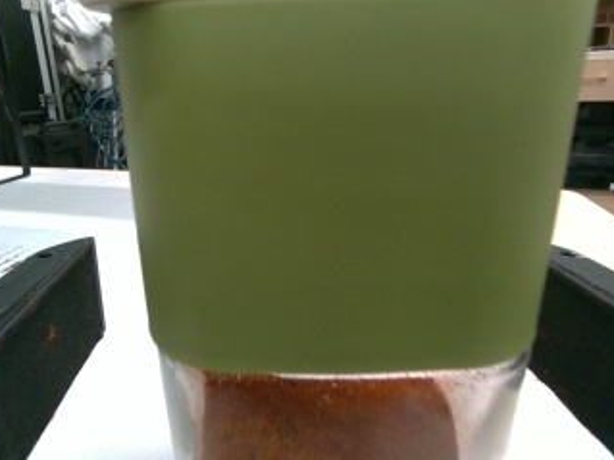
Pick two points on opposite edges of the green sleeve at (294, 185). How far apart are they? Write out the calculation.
Physical span ≈ 5.1 cm
Edges: (133, 185), (559, 185)
Span in pixels = 559 - 133 = 426 px
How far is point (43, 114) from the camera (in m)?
2.235
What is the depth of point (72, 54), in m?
2.502
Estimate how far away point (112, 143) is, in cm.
231.9
